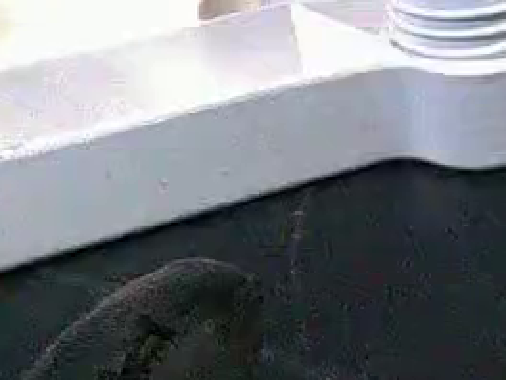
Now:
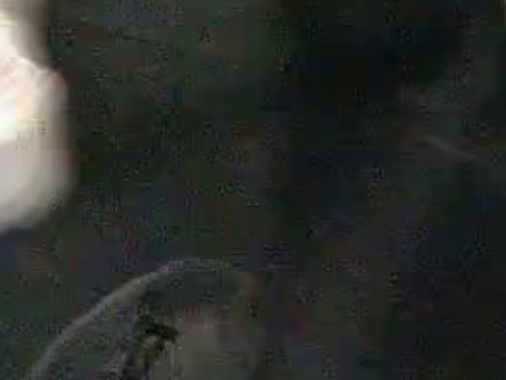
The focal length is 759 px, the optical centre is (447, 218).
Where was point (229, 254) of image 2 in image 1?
out of view
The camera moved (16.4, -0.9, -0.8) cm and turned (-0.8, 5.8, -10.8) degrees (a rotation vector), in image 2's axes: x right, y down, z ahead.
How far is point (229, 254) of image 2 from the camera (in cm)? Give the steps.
Match in image 1: out of view, so can't triangulate
Depth: about 23.0 cm
